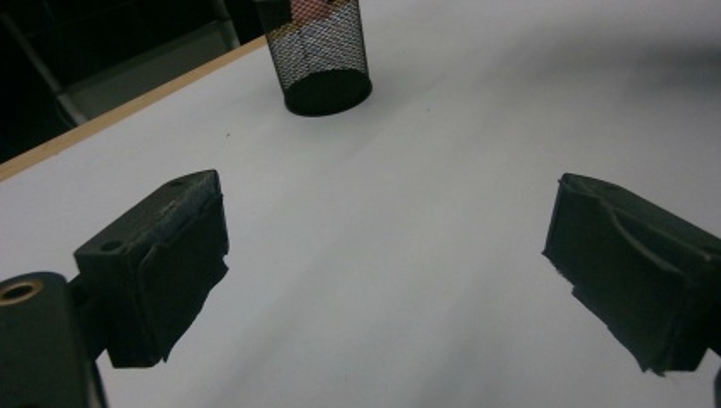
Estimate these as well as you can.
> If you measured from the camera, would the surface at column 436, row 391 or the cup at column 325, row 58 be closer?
Going with the surface at column 436, row 391.
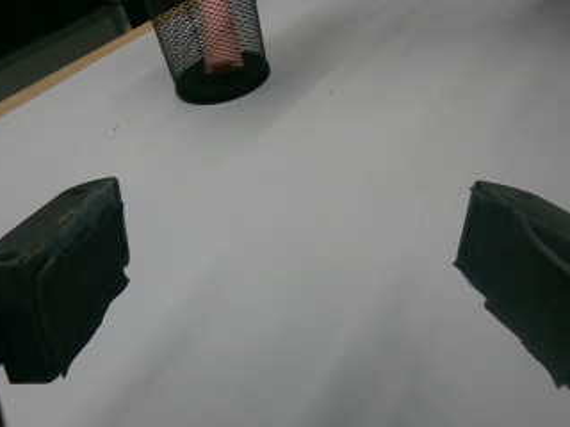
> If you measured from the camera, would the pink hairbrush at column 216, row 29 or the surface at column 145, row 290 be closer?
Going with the surface at column 145, row 290.
